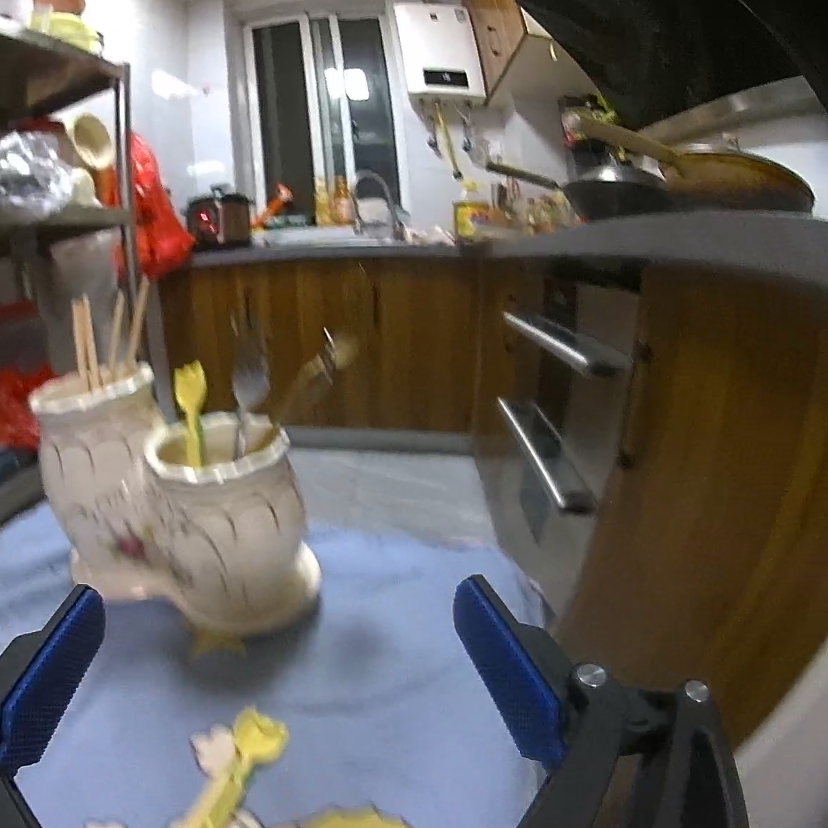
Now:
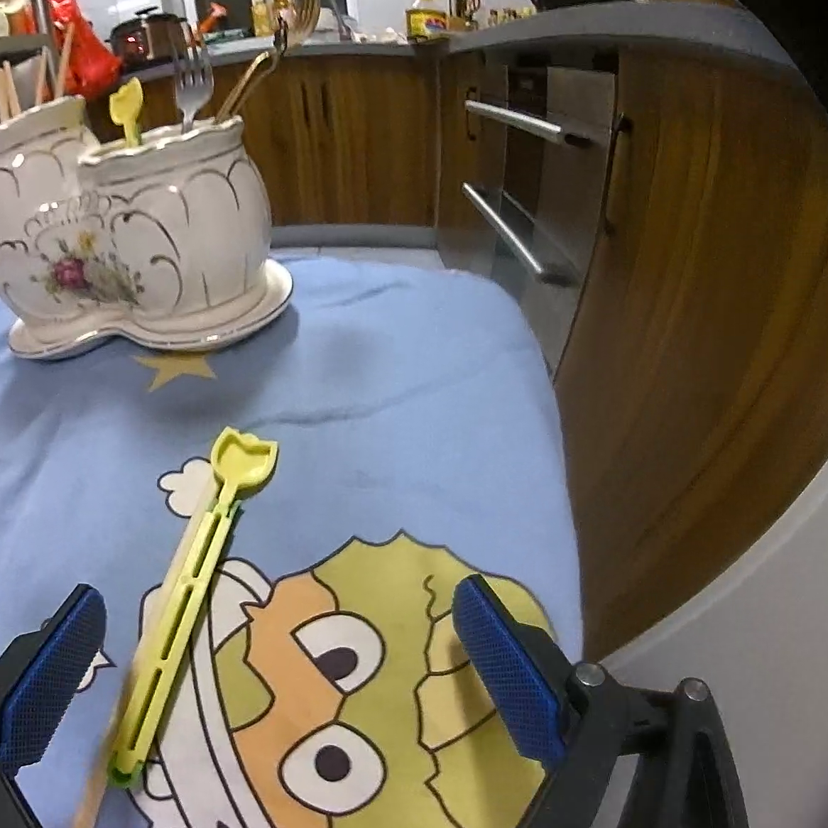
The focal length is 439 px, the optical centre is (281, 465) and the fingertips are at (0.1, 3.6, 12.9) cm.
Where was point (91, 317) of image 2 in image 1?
[145, 575]
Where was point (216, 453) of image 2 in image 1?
[238, 729]
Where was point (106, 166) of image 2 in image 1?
[170, 481]
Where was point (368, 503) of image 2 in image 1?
[351, 783]
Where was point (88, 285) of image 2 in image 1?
[146, 559]
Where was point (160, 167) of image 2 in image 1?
[216, 490]
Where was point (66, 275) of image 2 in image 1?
[128, 547]
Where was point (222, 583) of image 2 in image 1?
[230, 825]
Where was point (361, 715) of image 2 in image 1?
out of view
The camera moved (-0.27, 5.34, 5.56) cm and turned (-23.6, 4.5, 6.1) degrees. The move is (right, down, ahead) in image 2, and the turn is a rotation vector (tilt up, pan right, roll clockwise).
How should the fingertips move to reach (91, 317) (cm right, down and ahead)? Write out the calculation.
In image 1: (145, 575)
Lens distortion: too large to triangulate
Depth ≈ 21.8 cm
Right of the camera ≈ -10.6 cm
Down from the camera ≈ -8.2 cm
Offset = (right, down, depth) - fingertips = (-10.6, -8.2, 21.8) - (0.1, 3.6, 12.9) = (-10.7, -11.8, 8.9) cm
Between the fingers? no
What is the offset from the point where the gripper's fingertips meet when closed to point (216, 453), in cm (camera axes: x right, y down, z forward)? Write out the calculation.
In image 1: (238, 729)
Lens distortion: too large to triangulate
Depth ≈ 17.1 cm
Right of the camera = (x - centre x) · depth / focal length = (216 - 281) · 17.1 / 439 = -2.5 cm
Down from the camera = (y - centre y) · depth / focal length = (453 - 465) · 17.1 / 439 = -0.5 cm
Offset = (right, down, depth) - fingertips = (-2.5, -0.5, 17.1) - (0.1, 3.6, 12.9) = (-2.6, -4.1, 4.2) cm
Between the fingers? no
